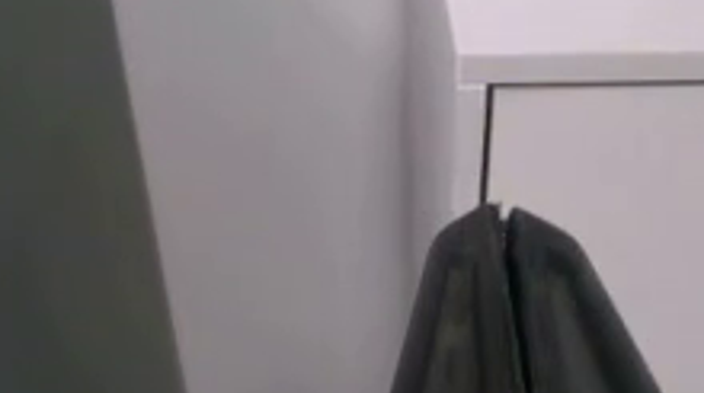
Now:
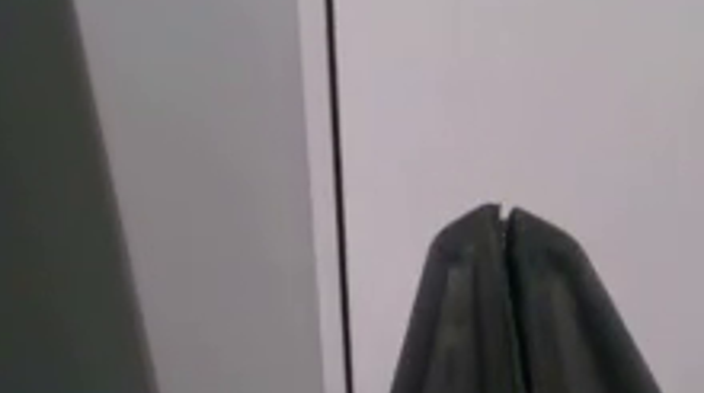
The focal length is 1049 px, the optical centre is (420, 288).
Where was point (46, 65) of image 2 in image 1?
[125, 237]
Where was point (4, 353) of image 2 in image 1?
out of view
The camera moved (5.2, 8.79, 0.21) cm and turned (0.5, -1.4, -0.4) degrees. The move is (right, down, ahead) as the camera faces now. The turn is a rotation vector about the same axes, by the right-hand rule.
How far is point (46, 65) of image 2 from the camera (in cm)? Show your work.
Match in image 1: (125, 237)
Lens distortion: small
Without the rotation = (125, 237) rotated by (-0.5, 1.4, 0.4) degrees = (153, 245)
Shift in y = 245 - 65 = 180 px
Pixels from centre = 245 - 288 = -43 px
Depth = (focal length * move down - pixels from centre * move ahead) / shift = (1049 * 8.79 - (-43) * 0.21) / 180 = (9220.71 - (-9.03)) / 180 = 9229.74 / 180 = 51.3 cm
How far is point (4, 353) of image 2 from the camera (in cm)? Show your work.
Match in image 1: out of view, so can't triangulate
Estimated depth ~ 46.2 cm
